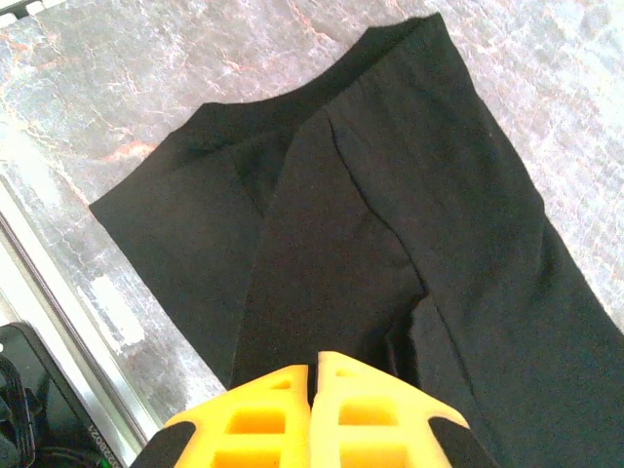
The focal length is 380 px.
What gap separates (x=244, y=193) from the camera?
9.67 inches

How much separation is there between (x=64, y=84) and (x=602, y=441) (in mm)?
433

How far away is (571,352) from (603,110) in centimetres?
18.8

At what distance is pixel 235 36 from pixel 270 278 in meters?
0.160

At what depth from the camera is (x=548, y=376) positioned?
10.65 inches

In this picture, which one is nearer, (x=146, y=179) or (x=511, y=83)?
(x=146, y=179)

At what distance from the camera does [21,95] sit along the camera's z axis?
0.744 ft

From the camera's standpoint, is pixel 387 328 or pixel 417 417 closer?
pixel 417 417

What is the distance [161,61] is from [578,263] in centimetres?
32.9

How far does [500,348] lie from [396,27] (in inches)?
9.30

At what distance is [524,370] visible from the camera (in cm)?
26.7

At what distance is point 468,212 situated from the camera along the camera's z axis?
27.3 cm

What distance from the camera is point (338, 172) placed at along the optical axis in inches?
10.28

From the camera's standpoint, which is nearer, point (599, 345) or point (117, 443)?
point (117, 443)

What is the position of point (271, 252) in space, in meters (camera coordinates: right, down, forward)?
(-0.023, 0.011, 0.248)

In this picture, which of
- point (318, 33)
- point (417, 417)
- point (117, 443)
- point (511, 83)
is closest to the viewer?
point (417, 417)

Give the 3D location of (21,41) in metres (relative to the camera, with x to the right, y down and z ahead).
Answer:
(-0.171, -0.116, 0.228)

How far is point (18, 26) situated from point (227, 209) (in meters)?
0.165

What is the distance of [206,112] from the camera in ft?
0.797

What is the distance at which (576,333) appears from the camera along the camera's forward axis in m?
0.277

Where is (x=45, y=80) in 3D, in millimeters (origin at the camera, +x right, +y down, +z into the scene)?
(-158, -93, 229)

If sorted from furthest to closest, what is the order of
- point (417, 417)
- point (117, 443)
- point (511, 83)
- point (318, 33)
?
point (511, 83) > point (318, 33) > point (117, 443) > point (417, 417)

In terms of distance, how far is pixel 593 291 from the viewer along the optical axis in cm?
28.8
